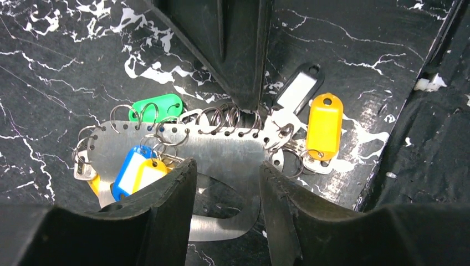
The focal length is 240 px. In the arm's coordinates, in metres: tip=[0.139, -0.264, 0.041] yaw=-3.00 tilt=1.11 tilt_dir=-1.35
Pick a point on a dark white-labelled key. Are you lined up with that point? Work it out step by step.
Dark white-labelled key: at (299, 86)
Where the gripper would land if lowered vertically: (233, 167)
Gap right in the picture ~ 0.051 m
Gap up in the picture ~ 0.059 m
Picture right, in the arm's axes = (cos(yaw), sin(yaw)) = (cos(-3.00), sin(-3.00)) = (-0.990, -0.141)
Picture up, in the arm's axes = (-sin(yaw), cos(yaw)) = (0.141, -0.990)
Move = gap right * picture right + gap up * picture up = 0.051 * (-0.990, -0.141) + 0.059 * (0.141, -0.990) = (-0.042, -0.066) m
New position = tip + move = (0.139, -0.264) + (-0.042, -0.066) = (0.097, -0.330) m
Distance to move = sqrt((-0.042)**2 + (-0.066)**2) = 0.078 m
Lined up (within 0.02 m)? 0.078 >= 0.02, so no
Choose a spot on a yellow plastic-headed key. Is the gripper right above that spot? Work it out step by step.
Yellow plastic-headed key: at (324, 124)
Where the gripper would land if lowered vertically: (233, 167)
Gap right in the picture ~ 0.066 m
Gap up in the picture ~ 0.028 m
Picture right, in the arm's axes = (cos(yaw), sin(yaw)) = (cos(-3.00), sin(-3.00)) = (-0.990, -0.141)
Picture up, in the arm's axes = (-sin(yaw), cos(yaw)) = (0.141, -0.990)
Move = gap right * picture right + gap up * picture up = 0.066 * (-0.990, -0.141) + 0.028 * (0.141, -0.990) = (-0.061, -0.037) m
New position = tip + move = (0.139, -0.264) + (-0.061, -0.037) = (0.078, -0.301) m
Distance to move = sqrt((-0.061)**2 + (-0.037)**2) = 0.071 m
Lined up (within 0.02 m)? 0.071 >= 0.02, so no
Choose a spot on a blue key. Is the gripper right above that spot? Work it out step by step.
Blue key: at (128, 172)
Where the gripper would land if lowered vertically: (233, 167)
Gap right in the picture ~ -0.075 m
Gap up in the picture ~ -0.003 m
Picture right, in the arm's axes = (cos(yaw), sin(yaw)) = (cos(-3.00), sin(-3.00)) = (-0.990, -0.141)
Picture up, in the arm's axes = (-sin(yaw), cos(yaw)) = (0.141, -0.990)
Move = gap right * picture right + gap up * picture up = -0.075 * (-0.990, -0.141) + (-0.003) * (0.141, -0.990) = (0.074, 0.014) m
New position = tip + move = (0.139, -0.264) + (0.074, 0.014) = (0.213, -0.250) m
Distance to move = sqrt(0.074**2 + 0.014**2) = 0.075 m
Lined up (within 0.02 m)? 0.075 >= 0.02, so no
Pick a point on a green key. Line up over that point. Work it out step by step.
Green key: at (161, 106)
Where the gripper would land if lowered vertically: (233, 167)
Gap right in the picture ~ -0.058 m
Gap up in the picture ~ 0.050 m
Picture right, in the arm's axes = (cos(yaw), sin(yaw)) = (cos(-3.00), sin(-3.00)) = (-0.990, -0.141)
Picture up, in the arm's axes = (-sin(yaw), cos(yaw)) = (0.141, -0.990)
Move = gap right * picture right + gap up * picture up = -0.058 * (-0.990, -0.141) + 0.050 * (0.141, -0.990) = (0.064, -0.041) m
New position = tip + move = (0.139, -0.264) + (0.064, -0.041) = (0.203, -0.305) m
Distance to move = sqrt(0.064**2 + (-0.041)**2) = 0.076 m
Lined up to begin with (within 0.02 m)? 0.076 >= 0.02, so no
